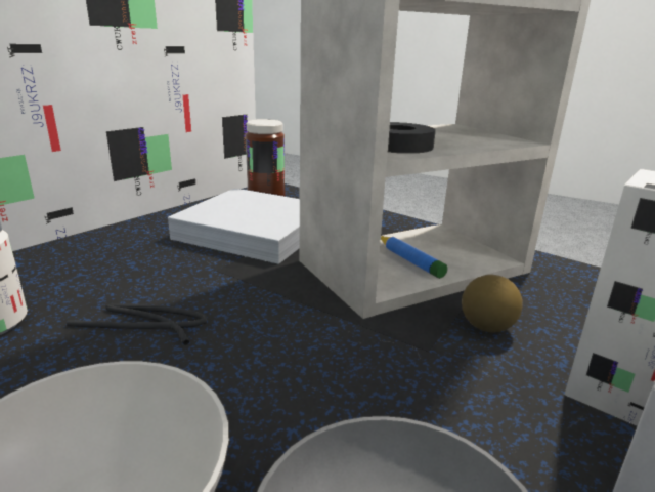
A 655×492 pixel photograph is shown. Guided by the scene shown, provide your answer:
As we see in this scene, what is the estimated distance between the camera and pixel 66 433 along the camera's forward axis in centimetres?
31.4

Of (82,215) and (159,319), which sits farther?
(82,215)

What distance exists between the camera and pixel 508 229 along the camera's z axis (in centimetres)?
60.0

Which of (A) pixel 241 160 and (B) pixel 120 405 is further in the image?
(A) pixel 241 160

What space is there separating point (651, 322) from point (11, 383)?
1.598ft

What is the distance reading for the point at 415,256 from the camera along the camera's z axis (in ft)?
1.85

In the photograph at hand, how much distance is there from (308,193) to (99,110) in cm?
37.9

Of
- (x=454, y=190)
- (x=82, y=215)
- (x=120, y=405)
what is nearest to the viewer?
(x=120, y=405)

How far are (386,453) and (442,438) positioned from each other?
0.04 meters

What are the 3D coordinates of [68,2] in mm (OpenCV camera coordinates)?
(-347, -325, 634)

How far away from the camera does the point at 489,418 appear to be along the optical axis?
0.36m

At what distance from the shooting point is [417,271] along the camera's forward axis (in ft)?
1.84

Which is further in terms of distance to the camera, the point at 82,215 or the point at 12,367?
the point at 82,215

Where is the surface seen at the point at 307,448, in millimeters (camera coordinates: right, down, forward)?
(-12, 124, 290)

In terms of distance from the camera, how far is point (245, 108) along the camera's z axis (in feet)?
3.02

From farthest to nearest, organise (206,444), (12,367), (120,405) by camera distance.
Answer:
1. (12,367)
2. (120,405)
3. (206,444)

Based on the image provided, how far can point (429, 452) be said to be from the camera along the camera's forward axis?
301mm

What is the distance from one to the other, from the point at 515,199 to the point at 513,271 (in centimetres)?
8.8

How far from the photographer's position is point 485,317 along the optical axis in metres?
0.44

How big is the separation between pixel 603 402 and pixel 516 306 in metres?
0.10

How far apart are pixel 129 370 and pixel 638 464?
311mm

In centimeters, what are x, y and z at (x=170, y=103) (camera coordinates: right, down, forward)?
(-26.3, -23.9, 79.2)

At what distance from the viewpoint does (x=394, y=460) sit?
0.30m
